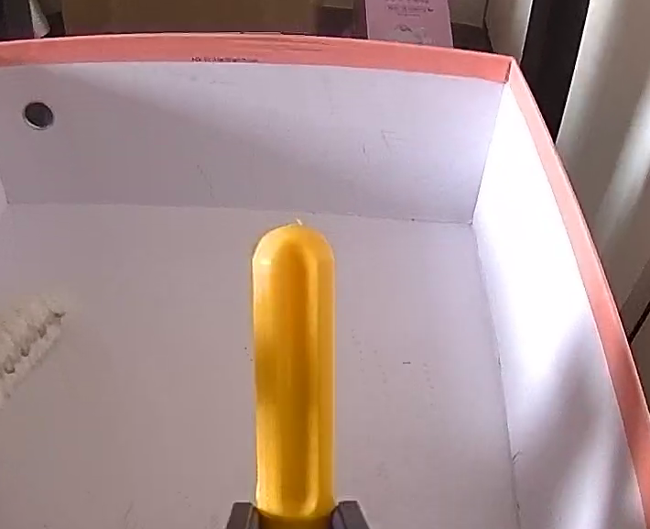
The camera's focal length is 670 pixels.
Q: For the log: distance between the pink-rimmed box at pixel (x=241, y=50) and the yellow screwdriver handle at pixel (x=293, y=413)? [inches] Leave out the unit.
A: 10.9
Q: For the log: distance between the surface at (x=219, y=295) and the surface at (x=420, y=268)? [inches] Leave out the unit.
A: 4.6
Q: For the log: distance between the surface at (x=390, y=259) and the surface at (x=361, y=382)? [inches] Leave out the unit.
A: 3.6
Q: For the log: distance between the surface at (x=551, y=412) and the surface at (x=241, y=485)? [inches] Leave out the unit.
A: 5.4
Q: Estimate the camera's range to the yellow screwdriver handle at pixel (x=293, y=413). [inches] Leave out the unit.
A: 4.4
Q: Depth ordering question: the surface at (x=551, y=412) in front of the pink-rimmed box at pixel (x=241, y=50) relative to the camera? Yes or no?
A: Yes
